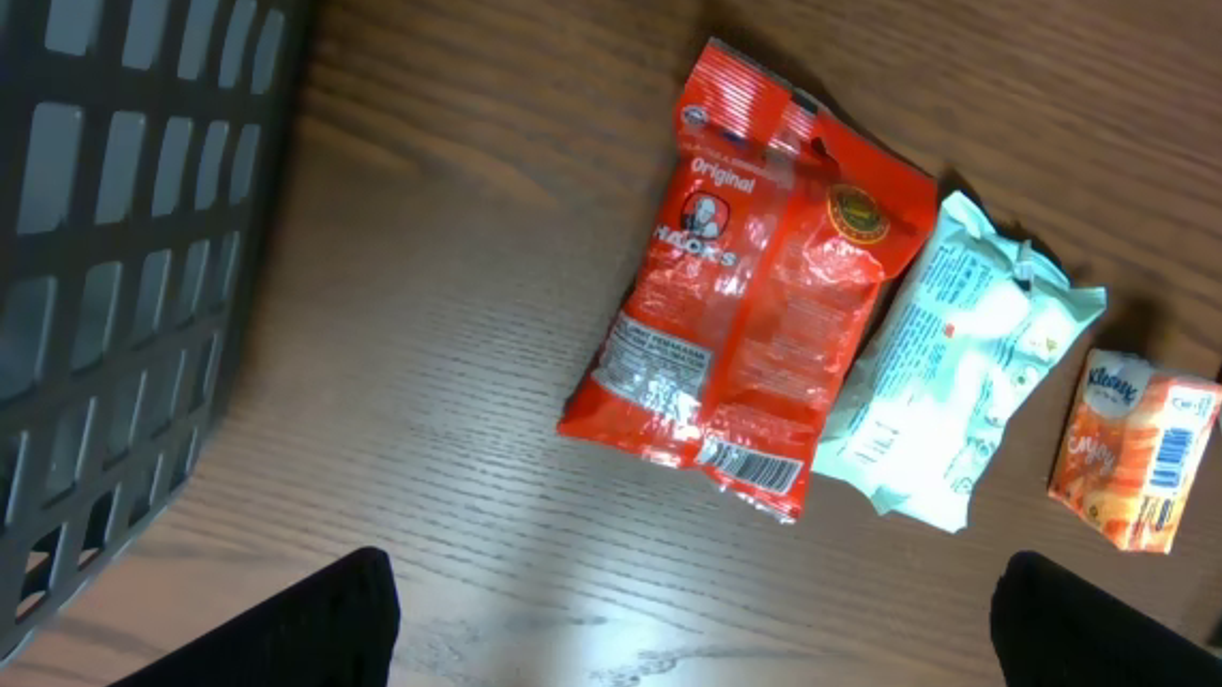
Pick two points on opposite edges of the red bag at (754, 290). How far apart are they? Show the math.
Actual size ≈ 15.2 cm
Edge pixels: (686, 467), (826, 108)
Size in the image = √((826 − 686)² + (467 − 108)²) = 385 px
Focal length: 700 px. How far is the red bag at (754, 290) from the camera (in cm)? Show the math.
Distance = focal length × actual size / size in the image = 700 × 15.2 / 385 = 27.6 cm
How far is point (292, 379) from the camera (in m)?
0.294
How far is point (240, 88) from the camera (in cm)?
20.7
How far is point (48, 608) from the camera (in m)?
0.185
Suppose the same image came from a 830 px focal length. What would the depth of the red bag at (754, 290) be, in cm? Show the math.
Distance = focal length × actual size / size in the image = 830 × 15.2 / 385 = 32.8 cm
